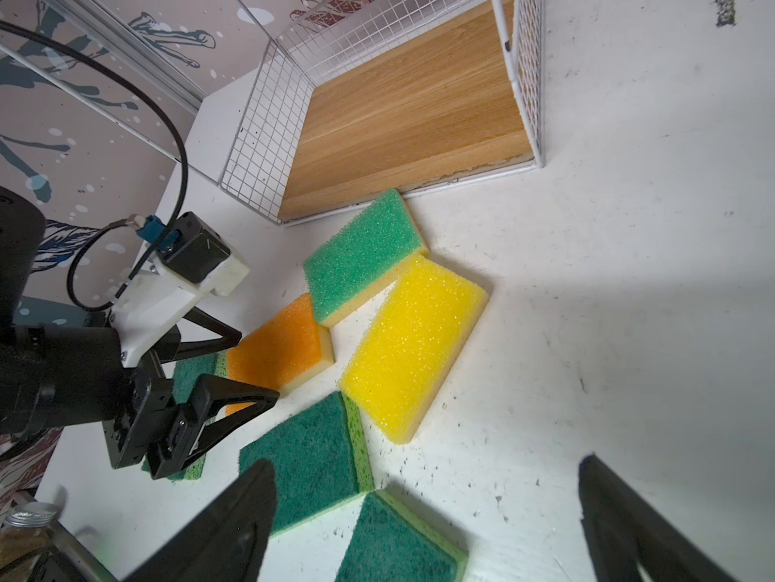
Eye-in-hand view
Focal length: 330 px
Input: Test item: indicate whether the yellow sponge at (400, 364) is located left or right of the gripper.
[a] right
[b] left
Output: b
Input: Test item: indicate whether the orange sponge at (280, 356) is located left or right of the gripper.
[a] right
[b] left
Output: b
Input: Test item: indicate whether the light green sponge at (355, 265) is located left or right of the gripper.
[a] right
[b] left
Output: b
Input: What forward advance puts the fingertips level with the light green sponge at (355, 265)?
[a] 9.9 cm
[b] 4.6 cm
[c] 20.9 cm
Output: c
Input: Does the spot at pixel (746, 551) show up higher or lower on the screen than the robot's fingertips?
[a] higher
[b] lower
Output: b
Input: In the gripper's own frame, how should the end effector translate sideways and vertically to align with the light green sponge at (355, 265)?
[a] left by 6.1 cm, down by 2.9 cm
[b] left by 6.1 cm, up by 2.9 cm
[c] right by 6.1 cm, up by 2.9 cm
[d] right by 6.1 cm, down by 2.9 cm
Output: a
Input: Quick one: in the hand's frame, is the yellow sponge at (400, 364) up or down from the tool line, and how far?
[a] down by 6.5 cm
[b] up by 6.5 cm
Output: a
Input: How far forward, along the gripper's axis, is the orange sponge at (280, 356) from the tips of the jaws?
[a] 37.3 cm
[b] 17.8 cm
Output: b
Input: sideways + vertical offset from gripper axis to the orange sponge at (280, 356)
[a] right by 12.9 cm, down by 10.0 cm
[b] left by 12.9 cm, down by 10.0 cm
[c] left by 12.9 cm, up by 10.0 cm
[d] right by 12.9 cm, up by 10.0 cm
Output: b
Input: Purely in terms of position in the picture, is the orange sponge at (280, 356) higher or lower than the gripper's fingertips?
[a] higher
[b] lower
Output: a
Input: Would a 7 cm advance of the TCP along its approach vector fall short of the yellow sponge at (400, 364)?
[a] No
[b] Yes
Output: b
